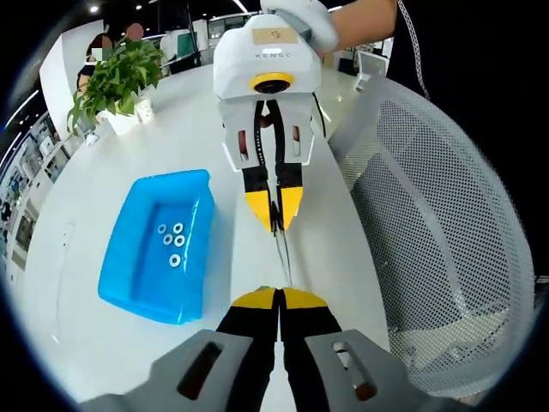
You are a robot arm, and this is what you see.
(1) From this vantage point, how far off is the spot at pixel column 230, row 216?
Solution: About 221 mm.
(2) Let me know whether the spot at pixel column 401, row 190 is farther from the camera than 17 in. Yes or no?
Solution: No
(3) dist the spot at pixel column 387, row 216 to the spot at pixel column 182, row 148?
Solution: Close to 382 mm.
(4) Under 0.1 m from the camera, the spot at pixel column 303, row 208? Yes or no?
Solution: No
